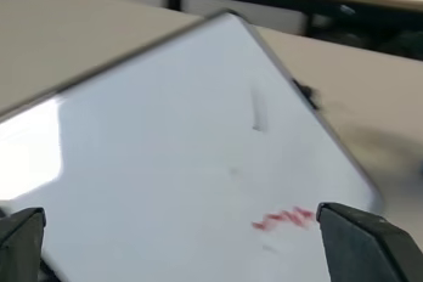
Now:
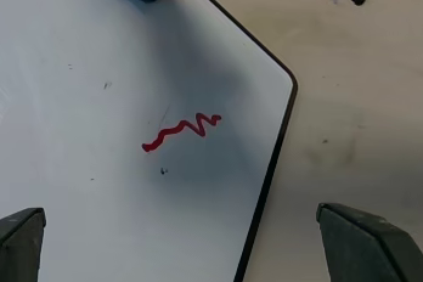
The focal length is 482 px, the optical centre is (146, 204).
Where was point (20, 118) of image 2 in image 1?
[168, 183]
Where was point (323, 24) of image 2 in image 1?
[410, 151]
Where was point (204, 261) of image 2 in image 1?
out of view
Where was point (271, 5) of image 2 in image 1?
[364, 125]
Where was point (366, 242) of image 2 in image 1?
on the gripper
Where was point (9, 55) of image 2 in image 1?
[166, 134]
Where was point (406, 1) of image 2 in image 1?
out of view
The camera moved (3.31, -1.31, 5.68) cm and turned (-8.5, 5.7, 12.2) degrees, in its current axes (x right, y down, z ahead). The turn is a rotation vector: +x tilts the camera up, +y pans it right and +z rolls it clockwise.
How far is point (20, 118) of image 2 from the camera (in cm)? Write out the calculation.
In image 1: (168, 183)
Lens distortion: small
With the camera's turn undone = (168, 183) rotated by (8.5, -5.7, -12.2) degrees = (108, 112)
Shift in x = 108 - 20 = 88 px
Pixels from centre = 108 - 146 = -38 px
Depth = (focal length · move right - pixels from centre · move ahead) / shift = (482 · 3.31 - (-38) · 5.68) / 88 = (1595.42 - (-215.84)) / 88 = 1811.26 / 88 = 20.6 cm
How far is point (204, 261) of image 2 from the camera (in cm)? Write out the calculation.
In image 1: out of view, so can't triangulate
Depth by eye ≈ 22.3 cm
